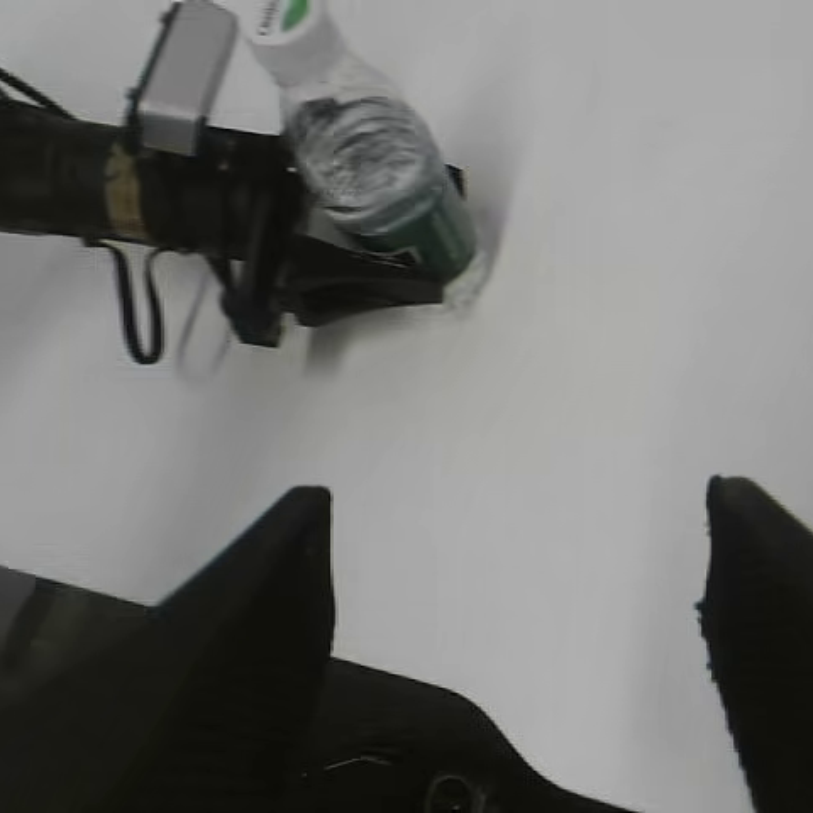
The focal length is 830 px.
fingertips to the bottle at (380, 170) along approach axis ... 252 mm.
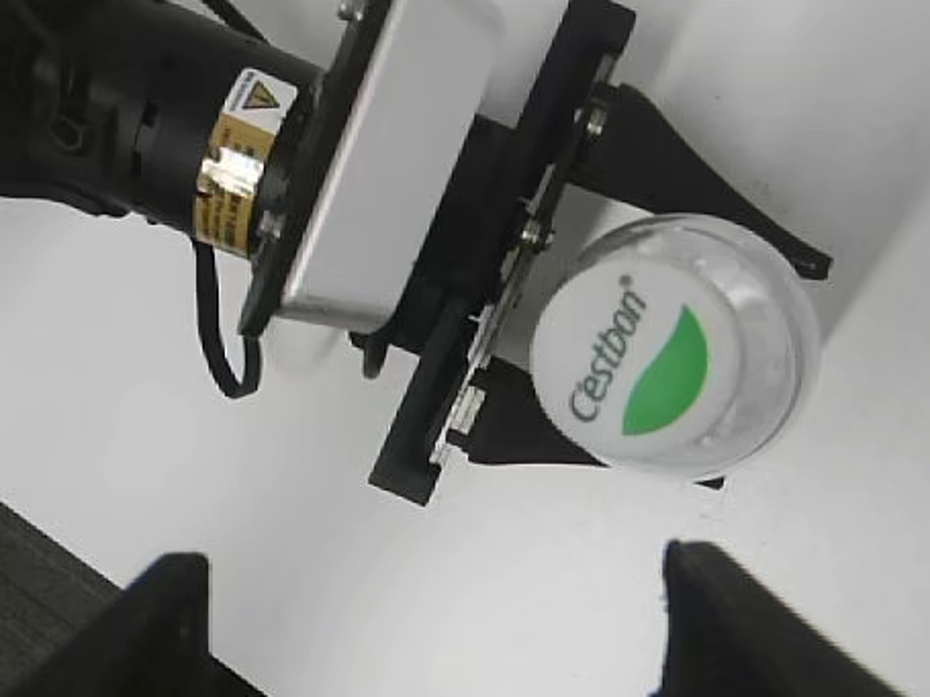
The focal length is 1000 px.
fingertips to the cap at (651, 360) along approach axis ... 35 mm.
